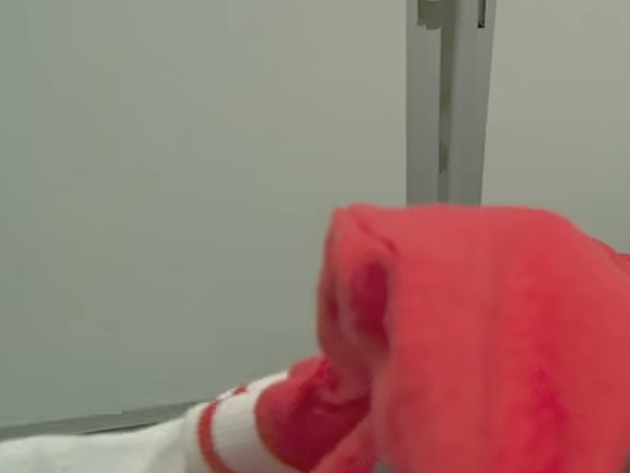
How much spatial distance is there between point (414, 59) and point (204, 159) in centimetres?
21.8

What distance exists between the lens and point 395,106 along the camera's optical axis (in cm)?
70.1

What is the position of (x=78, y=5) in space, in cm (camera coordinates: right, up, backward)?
(-18.9, 19.2, -65.5)

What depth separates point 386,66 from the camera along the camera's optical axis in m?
0.685

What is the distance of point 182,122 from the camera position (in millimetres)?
700

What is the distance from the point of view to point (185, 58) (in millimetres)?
676

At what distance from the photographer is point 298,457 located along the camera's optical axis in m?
0.121

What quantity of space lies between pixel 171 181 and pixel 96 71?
4.49 inches

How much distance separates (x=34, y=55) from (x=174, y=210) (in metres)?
0.174

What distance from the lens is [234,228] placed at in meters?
0.747

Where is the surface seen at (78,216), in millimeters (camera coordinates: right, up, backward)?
(-211, 19, -733)

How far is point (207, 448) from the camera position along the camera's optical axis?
0.130m

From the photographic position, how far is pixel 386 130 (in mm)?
711

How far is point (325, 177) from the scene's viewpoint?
0.728 m

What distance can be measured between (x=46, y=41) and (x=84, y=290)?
0.236 m

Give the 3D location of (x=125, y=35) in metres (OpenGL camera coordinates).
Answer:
(-0.155, 0.171, -0.666)

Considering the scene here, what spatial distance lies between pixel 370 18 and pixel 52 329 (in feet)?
1.431
